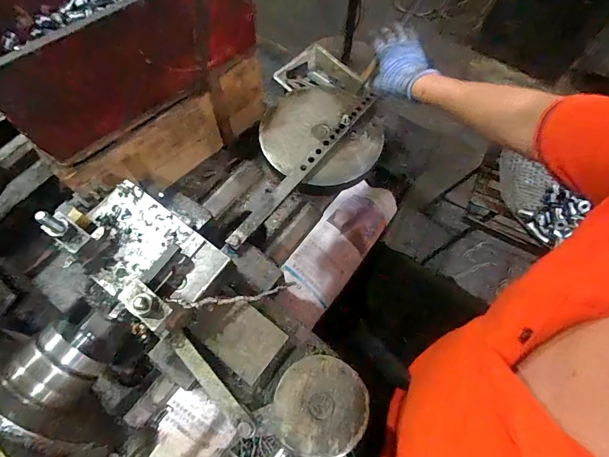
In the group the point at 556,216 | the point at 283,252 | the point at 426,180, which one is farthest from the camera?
the point at 426,180

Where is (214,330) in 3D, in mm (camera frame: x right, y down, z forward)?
(-106, 120, 421)

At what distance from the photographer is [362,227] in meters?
0.62

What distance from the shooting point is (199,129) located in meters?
0.62

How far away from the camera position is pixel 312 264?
58.2cm

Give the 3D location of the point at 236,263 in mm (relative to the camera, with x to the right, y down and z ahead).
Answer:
(-88, 46, 469)

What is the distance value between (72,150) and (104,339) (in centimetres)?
25.6

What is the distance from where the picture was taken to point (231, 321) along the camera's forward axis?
0.43m

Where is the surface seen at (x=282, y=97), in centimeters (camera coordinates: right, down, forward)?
(-3.5, -21.1, 57.9)

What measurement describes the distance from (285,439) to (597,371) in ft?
0.95

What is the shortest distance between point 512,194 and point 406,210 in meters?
0.66

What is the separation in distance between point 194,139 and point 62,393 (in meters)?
0.43

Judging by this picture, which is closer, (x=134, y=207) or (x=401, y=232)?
(x=134, y=207)

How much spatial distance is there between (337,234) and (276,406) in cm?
29.7

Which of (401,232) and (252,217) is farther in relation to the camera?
(401,232)

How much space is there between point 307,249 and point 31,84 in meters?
0.41

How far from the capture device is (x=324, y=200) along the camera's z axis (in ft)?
1.78

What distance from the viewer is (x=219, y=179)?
2.302 ft

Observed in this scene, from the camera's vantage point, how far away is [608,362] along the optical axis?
0.19 metres

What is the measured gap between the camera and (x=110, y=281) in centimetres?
40.6

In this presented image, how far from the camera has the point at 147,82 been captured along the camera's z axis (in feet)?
1.63

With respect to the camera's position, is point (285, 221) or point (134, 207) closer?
point (134, 207)

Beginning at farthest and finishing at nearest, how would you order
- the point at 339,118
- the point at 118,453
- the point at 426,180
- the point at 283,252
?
1. the point at 426,180
2. the point at 339,118
3. the point at 283,252
4. the point at 118,453
